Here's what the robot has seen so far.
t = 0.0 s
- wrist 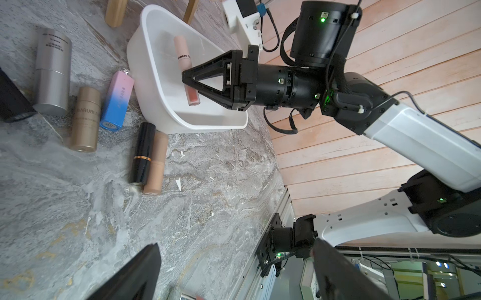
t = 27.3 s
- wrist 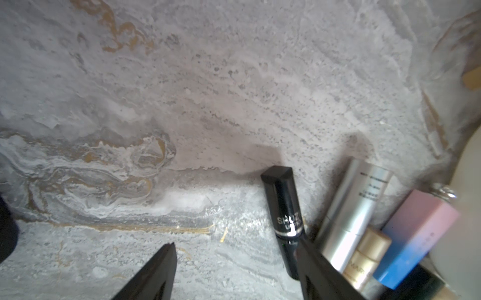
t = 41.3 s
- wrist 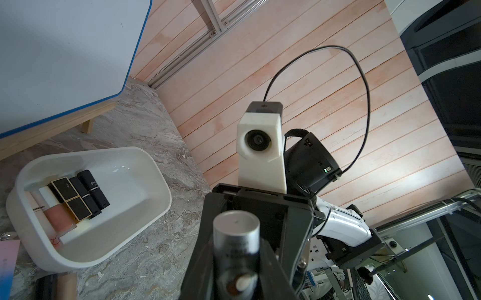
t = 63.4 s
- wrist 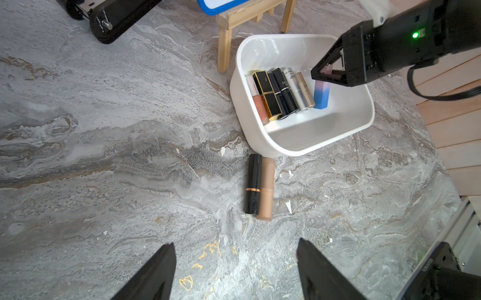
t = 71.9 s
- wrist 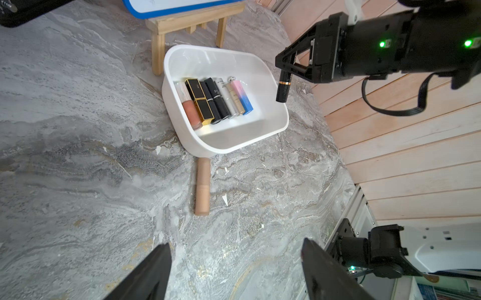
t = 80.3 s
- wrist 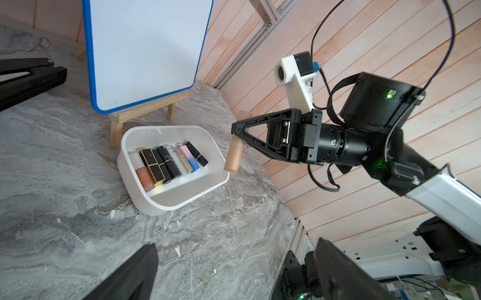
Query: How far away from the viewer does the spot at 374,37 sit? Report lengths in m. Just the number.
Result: 0.573
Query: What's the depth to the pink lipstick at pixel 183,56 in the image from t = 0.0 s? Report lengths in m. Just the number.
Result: 0.235
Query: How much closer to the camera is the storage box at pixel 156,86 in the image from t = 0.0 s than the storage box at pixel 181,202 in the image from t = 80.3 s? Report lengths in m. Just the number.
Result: 0.103
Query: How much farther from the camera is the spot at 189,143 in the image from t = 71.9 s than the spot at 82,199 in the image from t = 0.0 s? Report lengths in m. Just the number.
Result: 0.067
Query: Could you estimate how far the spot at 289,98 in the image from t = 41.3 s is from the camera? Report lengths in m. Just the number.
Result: 0.706
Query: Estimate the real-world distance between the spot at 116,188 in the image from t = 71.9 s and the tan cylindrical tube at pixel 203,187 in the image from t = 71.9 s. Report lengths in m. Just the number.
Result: 0.106
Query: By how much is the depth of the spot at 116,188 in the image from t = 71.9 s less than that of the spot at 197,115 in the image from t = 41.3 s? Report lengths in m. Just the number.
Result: 0.564
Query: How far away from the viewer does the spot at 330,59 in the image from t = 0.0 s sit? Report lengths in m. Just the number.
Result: 0.207
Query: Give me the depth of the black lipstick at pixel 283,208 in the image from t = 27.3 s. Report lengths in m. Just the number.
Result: 0.101
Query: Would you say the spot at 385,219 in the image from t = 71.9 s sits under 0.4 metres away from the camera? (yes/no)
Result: no
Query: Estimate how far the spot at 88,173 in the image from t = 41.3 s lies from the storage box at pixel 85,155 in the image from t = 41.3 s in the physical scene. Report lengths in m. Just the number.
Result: 0.049
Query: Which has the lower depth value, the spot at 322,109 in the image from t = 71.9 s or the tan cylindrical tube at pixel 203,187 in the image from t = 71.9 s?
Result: tan cylindrical tube at pixel 203,187 in the image from t = 71.9 s
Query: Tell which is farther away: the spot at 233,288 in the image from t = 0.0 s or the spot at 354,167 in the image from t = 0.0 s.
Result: spot at 354,167 in the image from t = 0.0 s
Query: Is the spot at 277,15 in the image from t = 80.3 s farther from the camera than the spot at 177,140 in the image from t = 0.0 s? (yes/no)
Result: yes
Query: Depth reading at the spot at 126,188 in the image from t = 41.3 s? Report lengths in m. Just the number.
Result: 0.391
